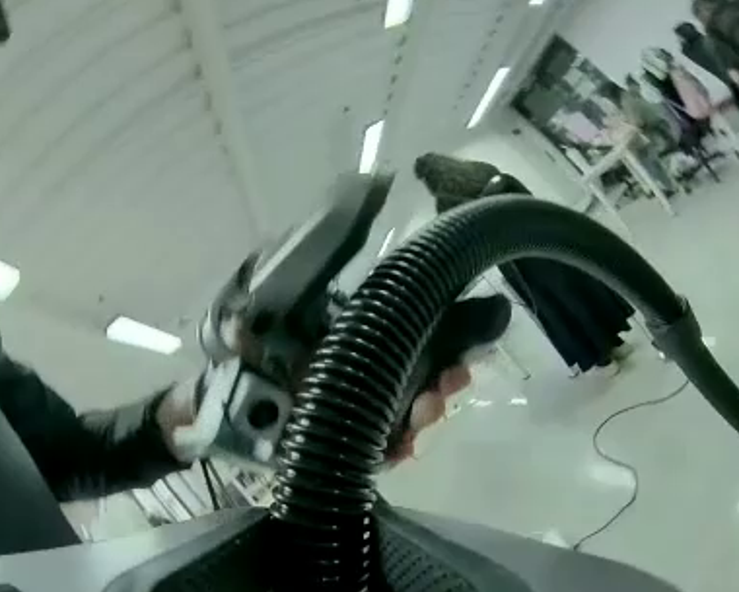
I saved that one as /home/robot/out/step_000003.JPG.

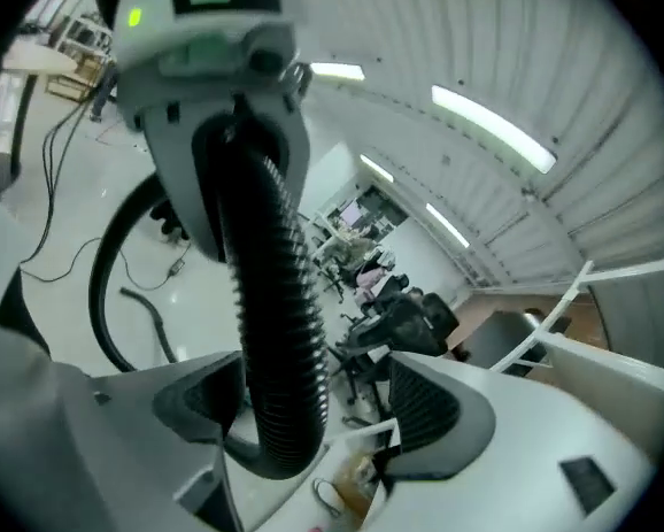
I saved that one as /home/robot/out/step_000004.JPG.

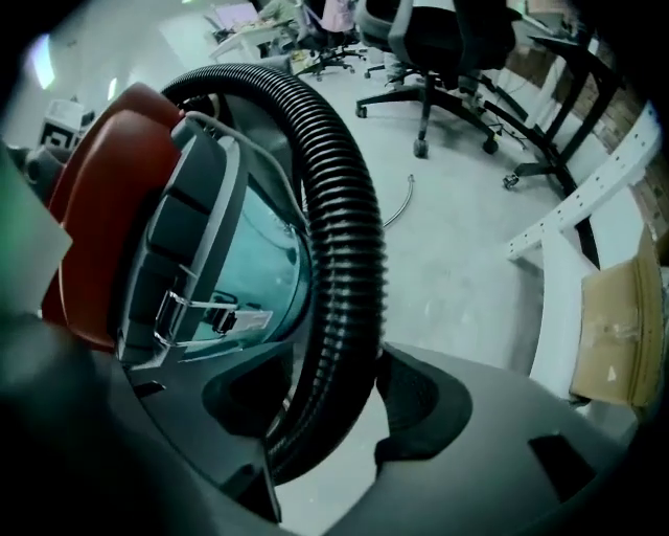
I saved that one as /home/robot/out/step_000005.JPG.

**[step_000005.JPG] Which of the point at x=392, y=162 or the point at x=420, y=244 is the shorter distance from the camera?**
the point at x=420, y=244

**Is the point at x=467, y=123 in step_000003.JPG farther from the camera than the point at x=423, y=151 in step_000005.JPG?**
yes

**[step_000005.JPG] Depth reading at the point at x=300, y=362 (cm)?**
roughly 35 cm

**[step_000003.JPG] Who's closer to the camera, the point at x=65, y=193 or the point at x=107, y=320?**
the point at x=65, y=193

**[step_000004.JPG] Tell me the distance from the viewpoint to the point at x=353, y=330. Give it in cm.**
roughly 145 cm

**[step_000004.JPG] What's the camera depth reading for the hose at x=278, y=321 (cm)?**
roughly 7 cm

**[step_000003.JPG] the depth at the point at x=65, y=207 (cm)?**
roughly 135 cm

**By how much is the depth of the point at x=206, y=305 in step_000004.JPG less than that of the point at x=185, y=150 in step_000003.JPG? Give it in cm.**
97 cm

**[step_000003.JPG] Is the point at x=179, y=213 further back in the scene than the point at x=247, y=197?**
no

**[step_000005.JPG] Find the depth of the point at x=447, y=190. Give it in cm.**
roughly 42 cm

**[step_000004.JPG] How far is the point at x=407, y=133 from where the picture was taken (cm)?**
roughly 265 cm

